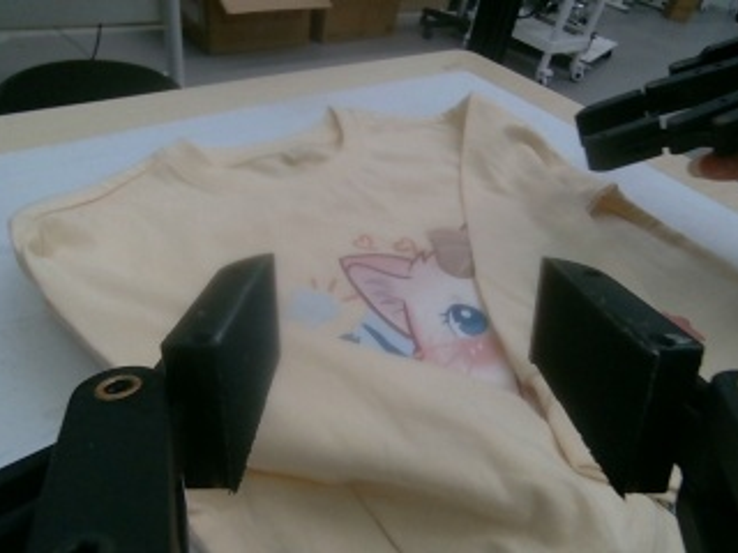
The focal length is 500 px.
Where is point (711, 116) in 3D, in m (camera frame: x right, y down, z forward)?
(0.178, -0.083, 0.263)

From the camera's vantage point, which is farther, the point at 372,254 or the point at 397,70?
the point at 397,70

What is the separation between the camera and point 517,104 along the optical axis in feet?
1.644

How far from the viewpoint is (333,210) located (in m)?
0.311

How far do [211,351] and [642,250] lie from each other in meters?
0.339

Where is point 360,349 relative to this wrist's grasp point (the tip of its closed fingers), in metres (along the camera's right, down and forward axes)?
(-0.011, 0.022, 0.094)

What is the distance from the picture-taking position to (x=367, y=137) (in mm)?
384

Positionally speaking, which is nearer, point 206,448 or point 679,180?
point 206,448

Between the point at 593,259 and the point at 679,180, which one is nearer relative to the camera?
the point at 593,259

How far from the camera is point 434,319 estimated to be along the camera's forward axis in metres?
0.258

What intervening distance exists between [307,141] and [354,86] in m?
0.133

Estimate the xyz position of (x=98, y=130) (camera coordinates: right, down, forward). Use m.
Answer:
(-0.190, -0.102, 0.345)

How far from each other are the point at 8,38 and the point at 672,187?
2383mm

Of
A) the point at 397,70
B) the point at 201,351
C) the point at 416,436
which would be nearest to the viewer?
the point at 201,351

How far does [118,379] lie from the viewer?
2.72 inches

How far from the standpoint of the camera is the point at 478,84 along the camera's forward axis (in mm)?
527

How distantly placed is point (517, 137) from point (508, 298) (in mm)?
196

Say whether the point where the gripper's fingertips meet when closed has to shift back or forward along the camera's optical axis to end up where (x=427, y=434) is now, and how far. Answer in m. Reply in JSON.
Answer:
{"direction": "forward", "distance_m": 0.066}

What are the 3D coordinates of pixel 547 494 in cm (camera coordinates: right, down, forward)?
(6.3, 7.7, 17.7)

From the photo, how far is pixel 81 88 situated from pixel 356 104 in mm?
675

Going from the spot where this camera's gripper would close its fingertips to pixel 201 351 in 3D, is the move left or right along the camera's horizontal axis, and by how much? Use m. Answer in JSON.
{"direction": "left", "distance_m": 0.030}

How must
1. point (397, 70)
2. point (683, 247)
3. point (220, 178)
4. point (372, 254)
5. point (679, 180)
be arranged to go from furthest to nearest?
point (397, 70) > point (679, 180) > point (683, 247) > point (220, 178) > point (372, 254)

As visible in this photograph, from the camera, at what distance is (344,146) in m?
0.364

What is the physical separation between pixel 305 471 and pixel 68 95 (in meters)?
0.904

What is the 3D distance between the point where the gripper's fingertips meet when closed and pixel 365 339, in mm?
128

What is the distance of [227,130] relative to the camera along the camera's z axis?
36.6 cm

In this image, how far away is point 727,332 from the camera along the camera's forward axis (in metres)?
0.290
